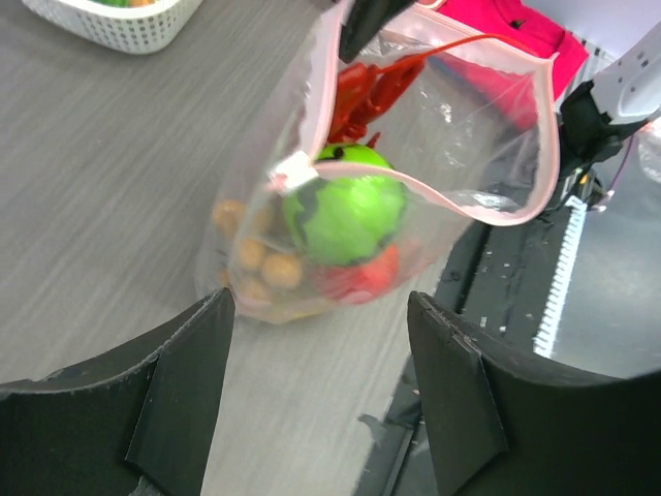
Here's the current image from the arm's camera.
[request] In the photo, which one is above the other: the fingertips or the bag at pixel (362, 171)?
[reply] The bag at pixel (362, 171).
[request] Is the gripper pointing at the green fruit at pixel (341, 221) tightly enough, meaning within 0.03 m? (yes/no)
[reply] No.
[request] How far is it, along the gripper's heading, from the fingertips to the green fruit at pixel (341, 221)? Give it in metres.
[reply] Approx. 0.079 m.
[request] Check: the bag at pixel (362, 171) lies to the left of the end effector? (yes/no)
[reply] No.
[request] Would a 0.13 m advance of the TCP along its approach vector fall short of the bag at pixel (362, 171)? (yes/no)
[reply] No.
